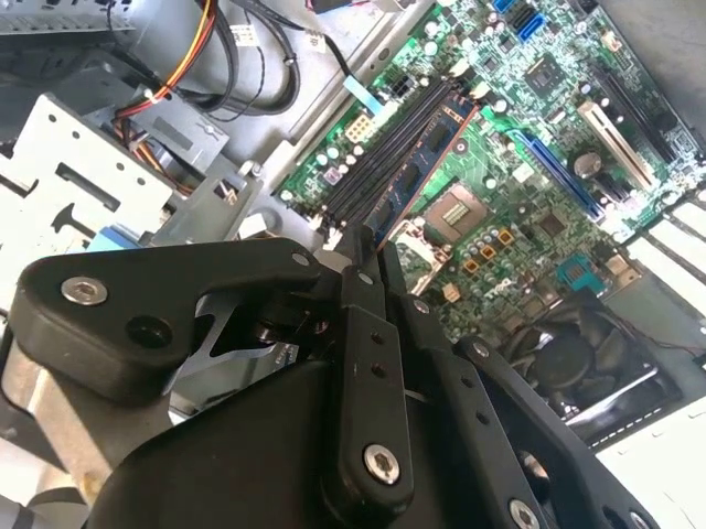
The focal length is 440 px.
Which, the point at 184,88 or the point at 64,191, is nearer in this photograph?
the point at 64,191

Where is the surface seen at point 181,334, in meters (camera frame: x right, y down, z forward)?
(-0.028, 0.012, 0.071)

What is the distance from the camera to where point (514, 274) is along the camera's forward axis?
381 mm

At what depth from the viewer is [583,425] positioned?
0.901 feet

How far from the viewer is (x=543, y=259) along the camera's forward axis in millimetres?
374

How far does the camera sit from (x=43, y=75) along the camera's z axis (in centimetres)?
21.8

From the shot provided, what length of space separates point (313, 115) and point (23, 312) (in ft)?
0.959

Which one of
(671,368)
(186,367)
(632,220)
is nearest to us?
(186,367)

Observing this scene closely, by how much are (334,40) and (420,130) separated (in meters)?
0.087

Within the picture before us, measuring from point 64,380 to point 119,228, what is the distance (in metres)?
0.156

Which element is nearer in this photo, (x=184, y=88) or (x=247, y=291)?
(x=247, y=291)

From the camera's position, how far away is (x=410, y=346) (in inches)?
4.14

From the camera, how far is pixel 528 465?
91mm

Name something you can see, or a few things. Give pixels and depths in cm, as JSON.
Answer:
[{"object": "ram", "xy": [425, 172], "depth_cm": 14.7}, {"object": "green motherboard", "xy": [528, 131], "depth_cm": 32.0}]

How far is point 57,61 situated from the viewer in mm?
224

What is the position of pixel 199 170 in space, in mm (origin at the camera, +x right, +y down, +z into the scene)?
(-104, -63, 294)

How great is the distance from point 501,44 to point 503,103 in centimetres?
3.8

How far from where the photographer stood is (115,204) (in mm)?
196
